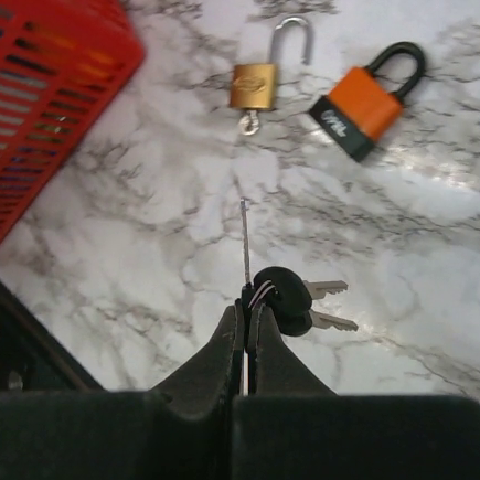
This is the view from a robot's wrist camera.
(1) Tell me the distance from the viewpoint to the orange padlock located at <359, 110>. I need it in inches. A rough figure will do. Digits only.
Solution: 10
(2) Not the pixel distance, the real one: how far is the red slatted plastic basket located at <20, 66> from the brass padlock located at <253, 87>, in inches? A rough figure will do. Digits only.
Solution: 7
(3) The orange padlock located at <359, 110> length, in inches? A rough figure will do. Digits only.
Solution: 3
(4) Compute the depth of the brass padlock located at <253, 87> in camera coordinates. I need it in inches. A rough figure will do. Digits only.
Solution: 12
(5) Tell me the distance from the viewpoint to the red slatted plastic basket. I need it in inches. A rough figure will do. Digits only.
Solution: 12
